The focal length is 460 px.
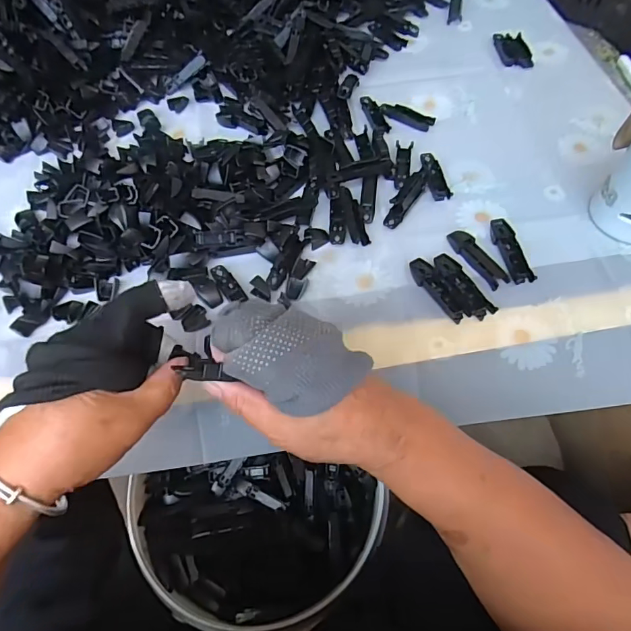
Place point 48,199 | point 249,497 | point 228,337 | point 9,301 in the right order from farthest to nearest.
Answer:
point 249,497 → point 48,199 → point 9,301 → point 228,337

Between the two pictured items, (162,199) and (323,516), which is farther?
(323,516)

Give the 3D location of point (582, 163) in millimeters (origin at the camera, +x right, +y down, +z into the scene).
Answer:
(273, -156, 475)

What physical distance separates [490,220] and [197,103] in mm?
358

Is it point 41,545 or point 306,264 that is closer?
point 306,264

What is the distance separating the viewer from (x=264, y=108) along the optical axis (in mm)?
500

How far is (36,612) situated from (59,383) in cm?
36.8

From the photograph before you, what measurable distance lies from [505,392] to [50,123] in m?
0.549

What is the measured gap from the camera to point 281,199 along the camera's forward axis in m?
0.452

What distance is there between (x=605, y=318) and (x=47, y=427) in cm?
41.1

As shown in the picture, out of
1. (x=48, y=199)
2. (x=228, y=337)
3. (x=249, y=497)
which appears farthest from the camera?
(x=249, y=497)

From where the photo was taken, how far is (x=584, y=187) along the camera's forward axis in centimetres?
45.7

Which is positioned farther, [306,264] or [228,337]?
[306,264]

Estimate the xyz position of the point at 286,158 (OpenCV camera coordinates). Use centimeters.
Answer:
(-2.9, -15.7, 46.5)

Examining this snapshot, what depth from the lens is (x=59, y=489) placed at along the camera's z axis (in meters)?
0.239

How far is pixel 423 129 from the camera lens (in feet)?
1.665

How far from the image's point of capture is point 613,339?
1.254 ft

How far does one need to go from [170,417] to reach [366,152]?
0.322 meters

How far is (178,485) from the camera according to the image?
527mm

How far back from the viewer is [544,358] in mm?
381

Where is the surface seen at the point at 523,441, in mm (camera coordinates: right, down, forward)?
(375, 227, 837)

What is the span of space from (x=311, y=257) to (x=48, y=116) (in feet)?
1.154

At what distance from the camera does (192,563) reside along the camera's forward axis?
49.1cm
